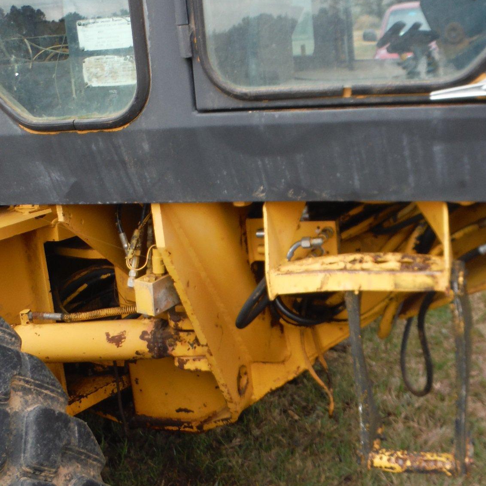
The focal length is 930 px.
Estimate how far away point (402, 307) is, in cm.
219.5
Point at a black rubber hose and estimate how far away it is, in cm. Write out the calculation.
Location: (423, 348)
Edge pixels: (416, 396), (426, 293)
Apparent size = sqrt((426 - 416)**2 + (396 - 293)**2) = 103 px
Real size ~ 23.8 cm
Distance = focal length * real size / apparent size = 930 * 23.8 / 103 = 214.9 cm
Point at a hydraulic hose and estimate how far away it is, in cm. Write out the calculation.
Location: (253, 305)
Edge pixels: (238, 329), (265, 276)
Apparent size = sqrt((265 - 238)**2 + (329 - 276)**2) = 59 px
Real size ~ 11.8 cm
Distance = focal length * real size / apparent size = 930 * 11.8 / 59 = 186.0 cm
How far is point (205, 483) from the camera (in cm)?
225.5
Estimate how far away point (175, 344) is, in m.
1.857
